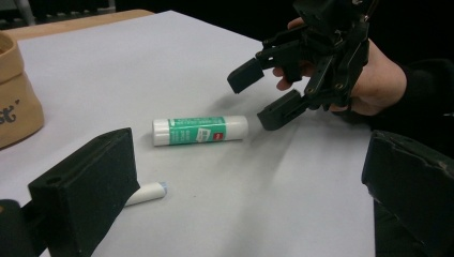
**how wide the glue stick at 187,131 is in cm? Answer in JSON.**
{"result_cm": 2.4}

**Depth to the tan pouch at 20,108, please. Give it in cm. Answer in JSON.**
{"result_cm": 18.9}

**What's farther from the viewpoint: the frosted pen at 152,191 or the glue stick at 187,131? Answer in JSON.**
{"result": "glue stick"}

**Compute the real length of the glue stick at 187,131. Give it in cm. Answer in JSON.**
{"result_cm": 9.5}

